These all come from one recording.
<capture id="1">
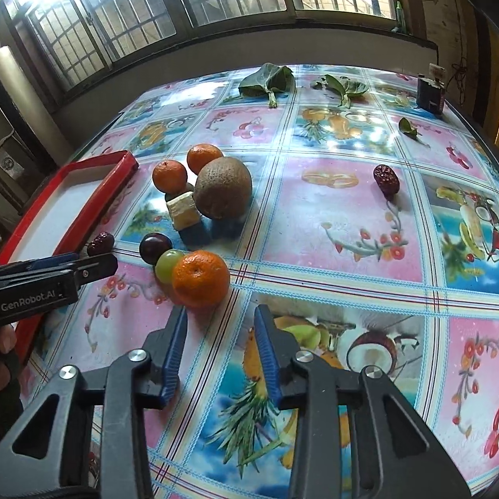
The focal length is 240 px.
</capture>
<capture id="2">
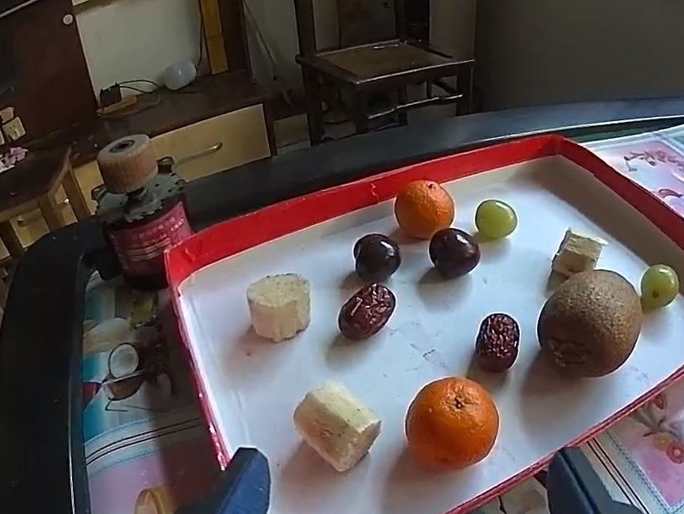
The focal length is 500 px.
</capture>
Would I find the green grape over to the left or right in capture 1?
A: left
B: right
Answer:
A
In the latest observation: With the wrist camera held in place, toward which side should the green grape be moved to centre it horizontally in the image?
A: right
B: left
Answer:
B
